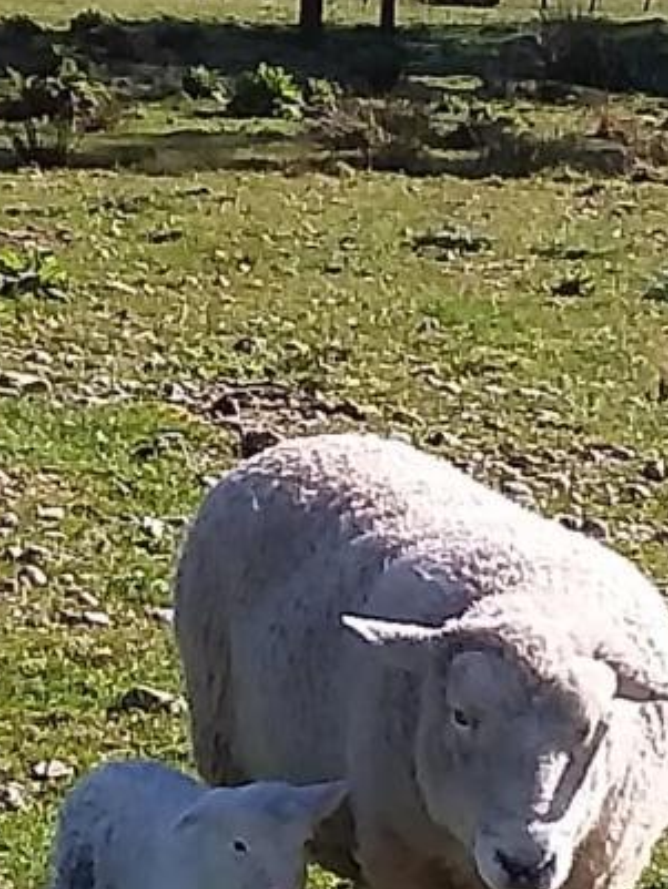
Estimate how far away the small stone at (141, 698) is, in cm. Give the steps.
Opposite edges: (113, 703), (181, 707)
Actual span ~ 23.1 cm
Apparent span = sqrt((181 - 113)**2 + (707 - 703)**2) = 68 px
Focal length ~ 2740 px
Distance = focal length * actual span / apparent span = 2740 * 23.1 / 68 = 930.8 cm
